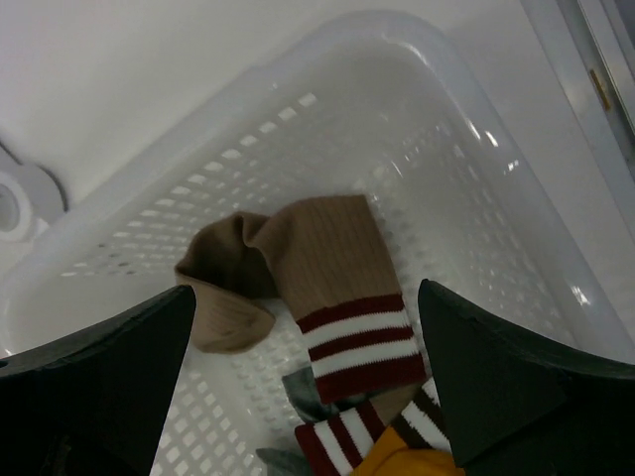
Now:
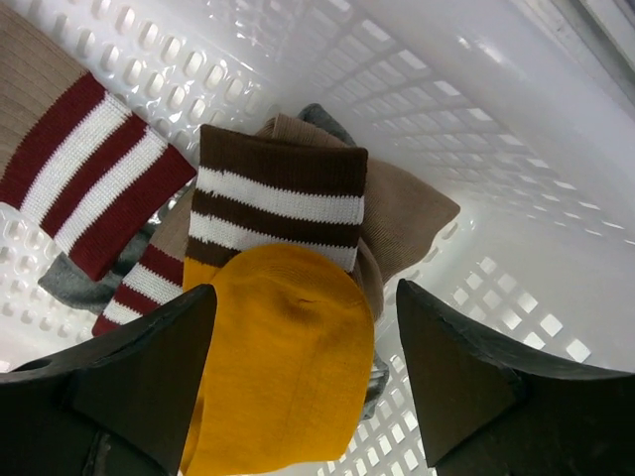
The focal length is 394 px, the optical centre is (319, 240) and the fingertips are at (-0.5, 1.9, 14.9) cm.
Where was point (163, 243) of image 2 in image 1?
[378, 407]
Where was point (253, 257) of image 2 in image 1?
[432, 458]
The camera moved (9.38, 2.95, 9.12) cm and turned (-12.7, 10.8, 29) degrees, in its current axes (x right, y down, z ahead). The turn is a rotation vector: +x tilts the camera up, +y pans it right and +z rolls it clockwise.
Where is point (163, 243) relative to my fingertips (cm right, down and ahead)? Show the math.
Same point in image 1: (378, 407)
Lens distortion: small
Without the rotation = (378, 407) rotated by (12.7, -10.8, -29) degrees = (352, 285)
Shift in x = 352 - 163 = 189 px
Pixels from centre = 352 - 319 = 33 px
Depth = (focal length * move right - pixels from centre * move ahead) / shift = (394 * 9.38 - 33 * 9.12) / 189 = (3695.72 - 300.96) / 189 = 3394.76 / 189 = 18.0 cm
Right of the camera = (x - centre x) * depth / focal length = (163 - 319) * 18.0 / 394 = -7.1 cm
Down from the camera = (y - centre y) * depth / focal length = (243 - 240) * 18.0 / 394 = 0.1 cm
Offset = (right, down, depth) - fingertips = (-7.1, 0.1, 18.0) - (-0.5, 1.9, 14.9) = (-6.6, -1.8, 3.1) cm
Between the fingers? no
